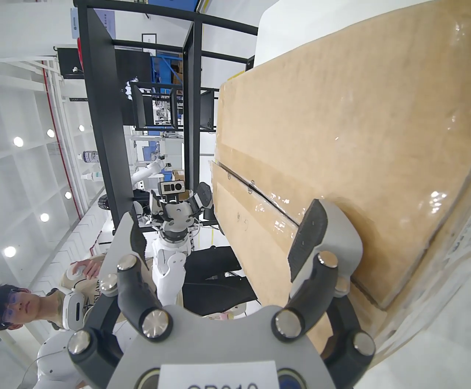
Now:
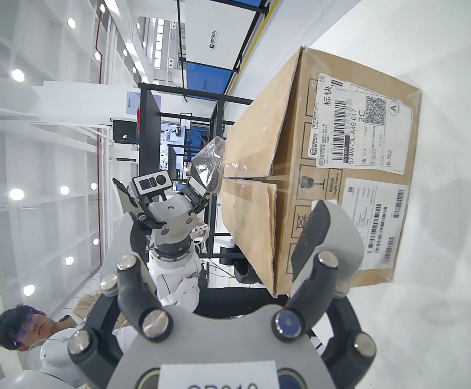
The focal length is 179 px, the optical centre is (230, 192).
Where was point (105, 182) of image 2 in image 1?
[63, 127]
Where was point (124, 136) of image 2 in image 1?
[74, 69]
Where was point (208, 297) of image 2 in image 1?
[196, 261]
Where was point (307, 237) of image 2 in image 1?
on the gripper
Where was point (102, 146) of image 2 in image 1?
[50, 82]
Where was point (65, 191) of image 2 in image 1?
[20, 143]
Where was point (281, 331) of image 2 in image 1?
on the gripper
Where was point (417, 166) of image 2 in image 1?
out of view
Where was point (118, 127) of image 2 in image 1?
[65, 57]
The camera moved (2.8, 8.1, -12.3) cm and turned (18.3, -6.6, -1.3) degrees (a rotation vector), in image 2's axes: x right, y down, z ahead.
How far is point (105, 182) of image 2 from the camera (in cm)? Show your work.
In image 1: (63, 127)
Lens distortion: too large to triangulate
Depth by eye ≈ 497.9 cm
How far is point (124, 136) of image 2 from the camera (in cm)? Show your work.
In image 1: (74, 69)
Lens distortion: too large to triangulate
Depth by eye ≈ 382.4 cm
